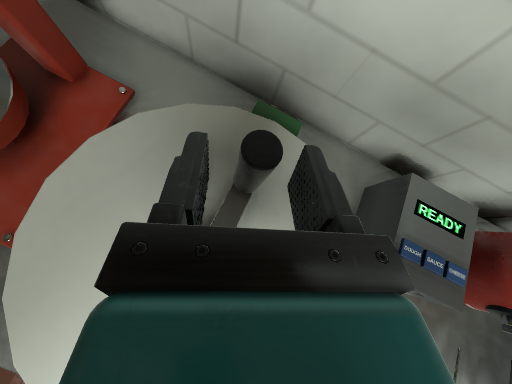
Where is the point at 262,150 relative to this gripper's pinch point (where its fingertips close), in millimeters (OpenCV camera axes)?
(5, -4, -21)

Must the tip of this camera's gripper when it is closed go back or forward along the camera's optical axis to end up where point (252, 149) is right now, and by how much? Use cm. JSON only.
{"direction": "back", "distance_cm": 2.2}

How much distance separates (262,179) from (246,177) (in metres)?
0.010

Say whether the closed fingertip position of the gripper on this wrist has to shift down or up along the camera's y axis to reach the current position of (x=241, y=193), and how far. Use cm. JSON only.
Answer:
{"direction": "down", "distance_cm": 2.0}

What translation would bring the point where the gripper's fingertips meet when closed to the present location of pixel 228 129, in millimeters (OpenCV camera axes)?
(-25, -43, 70)

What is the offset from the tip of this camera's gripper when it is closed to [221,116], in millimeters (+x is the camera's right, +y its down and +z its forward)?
(-32, -57, 72)

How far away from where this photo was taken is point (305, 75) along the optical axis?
1.188 feet

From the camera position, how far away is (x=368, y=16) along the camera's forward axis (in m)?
0.250

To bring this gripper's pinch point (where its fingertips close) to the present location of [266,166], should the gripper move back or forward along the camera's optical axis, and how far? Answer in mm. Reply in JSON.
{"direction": "back", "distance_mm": 22}

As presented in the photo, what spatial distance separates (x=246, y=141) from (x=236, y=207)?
0.071 meters

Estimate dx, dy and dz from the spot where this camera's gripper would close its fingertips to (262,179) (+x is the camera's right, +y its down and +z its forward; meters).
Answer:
(0.006, 0.011, 0.000)

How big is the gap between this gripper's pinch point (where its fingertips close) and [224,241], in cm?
7.4

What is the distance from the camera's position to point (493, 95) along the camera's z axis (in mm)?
268

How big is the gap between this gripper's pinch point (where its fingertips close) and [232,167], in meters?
0.067

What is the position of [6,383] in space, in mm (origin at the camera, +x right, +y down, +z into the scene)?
(-1111, 853, 901)

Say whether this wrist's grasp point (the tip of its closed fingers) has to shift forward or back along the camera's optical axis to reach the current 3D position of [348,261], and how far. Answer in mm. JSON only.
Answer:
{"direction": "back", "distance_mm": 63}

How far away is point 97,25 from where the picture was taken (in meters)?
0.429

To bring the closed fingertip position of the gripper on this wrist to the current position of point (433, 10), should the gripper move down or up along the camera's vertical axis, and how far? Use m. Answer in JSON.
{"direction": "up", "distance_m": 0.180}

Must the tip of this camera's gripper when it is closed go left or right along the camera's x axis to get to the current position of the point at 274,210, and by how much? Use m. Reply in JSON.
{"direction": "right", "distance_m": 0.020}
